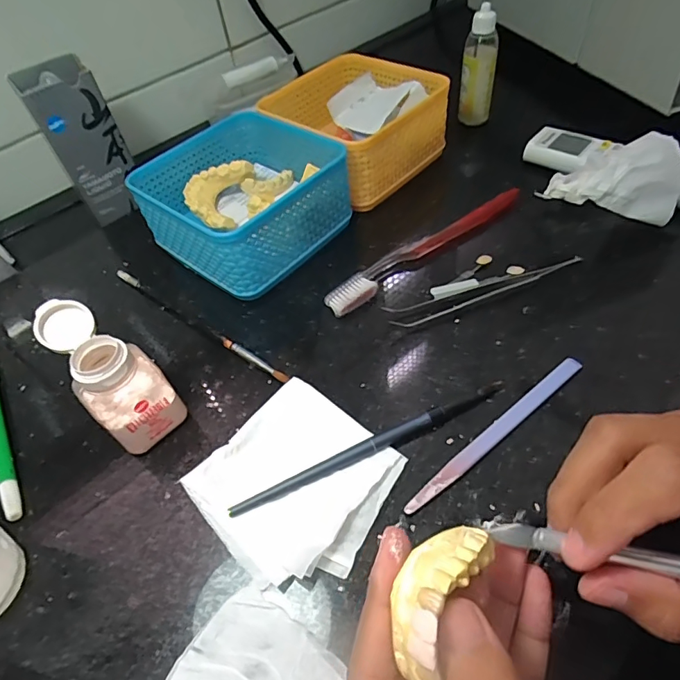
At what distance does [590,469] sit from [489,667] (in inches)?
2.95

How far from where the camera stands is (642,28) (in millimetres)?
560

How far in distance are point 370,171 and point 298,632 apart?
0.318 m

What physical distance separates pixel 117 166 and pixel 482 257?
0.322m

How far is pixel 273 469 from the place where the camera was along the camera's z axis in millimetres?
260

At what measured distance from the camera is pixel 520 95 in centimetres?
60.5

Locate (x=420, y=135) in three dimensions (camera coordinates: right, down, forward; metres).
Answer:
(0.069, -0.176, 0.405)

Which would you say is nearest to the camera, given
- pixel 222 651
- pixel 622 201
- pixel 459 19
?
pixel 222 651

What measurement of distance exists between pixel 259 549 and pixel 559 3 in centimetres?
62.2

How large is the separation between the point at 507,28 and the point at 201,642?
68.9 cm

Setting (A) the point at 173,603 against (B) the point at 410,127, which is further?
(B) the point at 410,127

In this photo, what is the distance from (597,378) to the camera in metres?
0.279

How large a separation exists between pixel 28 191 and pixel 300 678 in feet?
1.691

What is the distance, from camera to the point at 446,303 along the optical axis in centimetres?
32.4

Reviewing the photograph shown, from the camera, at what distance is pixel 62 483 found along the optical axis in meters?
0.276

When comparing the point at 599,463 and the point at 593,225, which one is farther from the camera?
the point at 593,225

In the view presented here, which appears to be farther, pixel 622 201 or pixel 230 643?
pixel 622 201

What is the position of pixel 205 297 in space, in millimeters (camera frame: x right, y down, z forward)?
(-102, -32, 358)

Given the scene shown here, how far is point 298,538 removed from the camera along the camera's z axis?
9.18 inches

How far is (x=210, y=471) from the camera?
0.257 meters

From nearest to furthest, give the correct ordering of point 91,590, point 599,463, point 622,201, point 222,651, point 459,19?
point 599,463
point 222,651
point 91,590
point 622,201
point 459,19

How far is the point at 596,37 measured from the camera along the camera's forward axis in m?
0.577

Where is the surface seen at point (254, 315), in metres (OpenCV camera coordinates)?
(-0.063, -0.018, 0.345)
